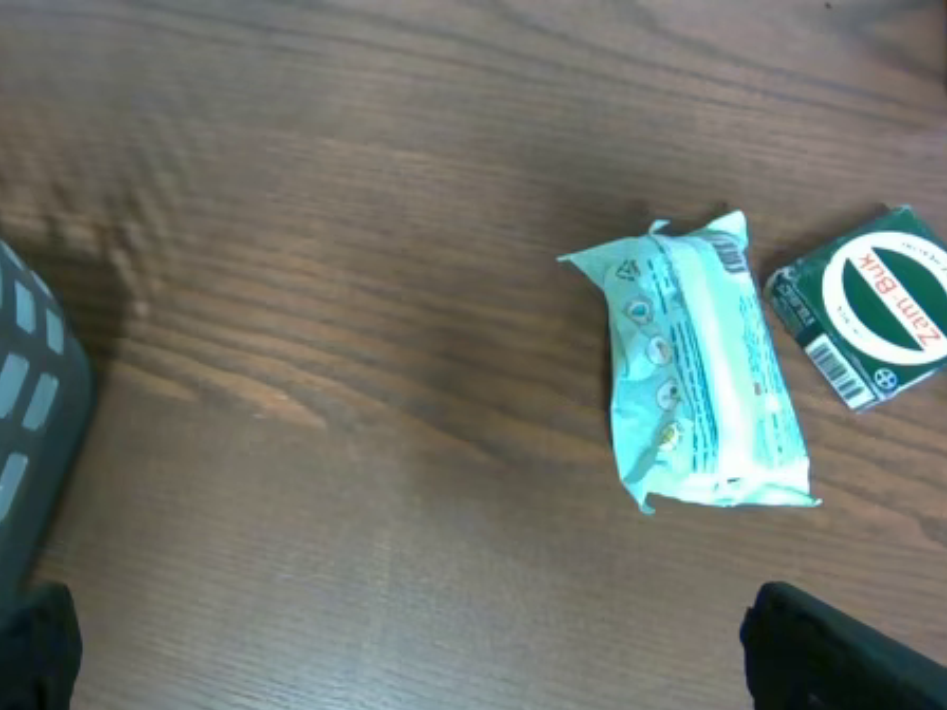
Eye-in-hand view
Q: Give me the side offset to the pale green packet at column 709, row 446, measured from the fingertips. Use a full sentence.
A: The TCP must translate sideways to align with the pale green packet at column 709, row 446, by 10.9 centimeters to the right.
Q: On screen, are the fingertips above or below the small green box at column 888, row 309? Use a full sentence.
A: In the image, the fingertips are below the small green box at column 888, row 309.
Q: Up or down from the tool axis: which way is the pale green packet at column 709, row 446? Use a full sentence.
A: To aim directly at the pale green packet at column 709, row 446, the end effector must shift, in its own frame, down.
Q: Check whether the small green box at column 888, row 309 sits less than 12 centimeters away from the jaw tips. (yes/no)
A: No
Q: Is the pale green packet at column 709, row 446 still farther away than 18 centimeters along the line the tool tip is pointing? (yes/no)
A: No
